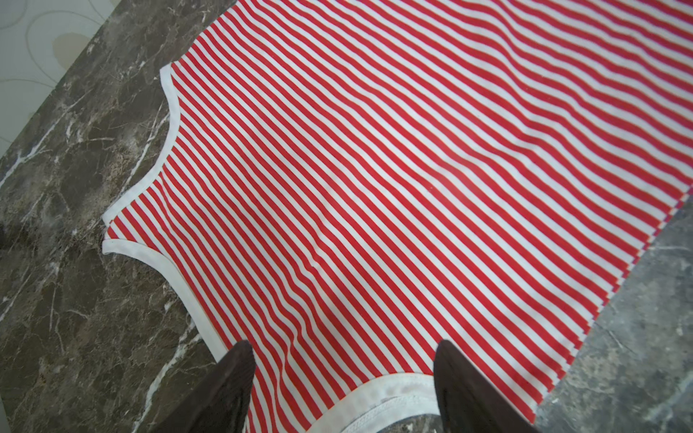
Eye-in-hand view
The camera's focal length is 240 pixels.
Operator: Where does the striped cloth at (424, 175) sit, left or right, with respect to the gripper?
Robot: right
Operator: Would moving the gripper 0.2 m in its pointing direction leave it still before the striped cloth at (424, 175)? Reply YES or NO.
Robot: NO
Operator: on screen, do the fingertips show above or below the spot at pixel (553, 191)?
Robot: below
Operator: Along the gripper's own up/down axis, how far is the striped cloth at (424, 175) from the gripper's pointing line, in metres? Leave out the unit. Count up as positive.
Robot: +0.033
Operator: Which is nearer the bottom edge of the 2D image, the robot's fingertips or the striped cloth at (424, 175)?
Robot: the robot's fingertips
